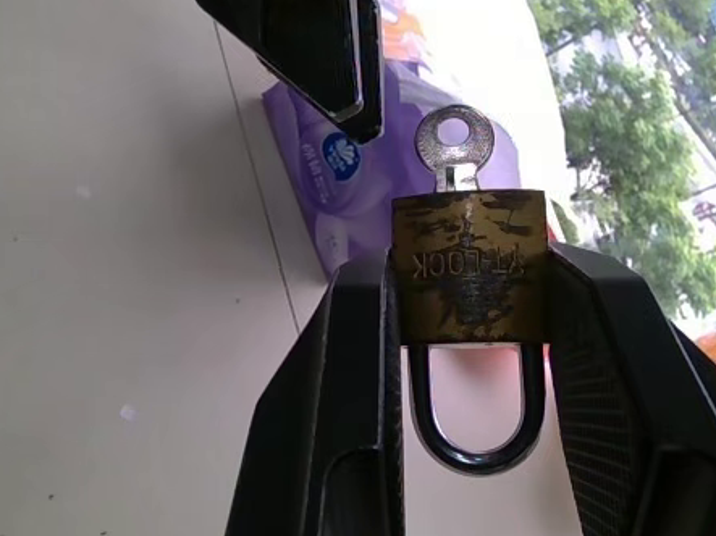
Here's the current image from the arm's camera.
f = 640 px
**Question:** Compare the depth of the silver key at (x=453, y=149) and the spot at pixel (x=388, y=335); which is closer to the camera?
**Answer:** The spot at pixel (x=388, y=335).

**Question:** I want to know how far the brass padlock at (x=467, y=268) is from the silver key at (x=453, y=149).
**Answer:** Roughly 27 millimetres.

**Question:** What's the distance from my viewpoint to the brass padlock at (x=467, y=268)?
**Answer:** Roughly 93 millimetres.

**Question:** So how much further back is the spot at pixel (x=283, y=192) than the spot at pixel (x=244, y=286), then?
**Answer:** Roughly 47 millimetres.

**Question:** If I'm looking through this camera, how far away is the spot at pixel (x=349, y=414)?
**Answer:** Roughly 64 millimetres.

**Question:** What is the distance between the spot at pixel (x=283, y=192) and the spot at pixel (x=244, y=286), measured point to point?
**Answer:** Roughly 71 millimetres.

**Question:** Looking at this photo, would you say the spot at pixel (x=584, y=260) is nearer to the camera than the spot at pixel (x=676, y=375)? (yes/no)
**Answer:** No.

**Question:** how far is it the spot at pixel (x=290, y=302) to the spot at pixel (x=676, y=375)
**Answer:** Roughly 270 millimetres.

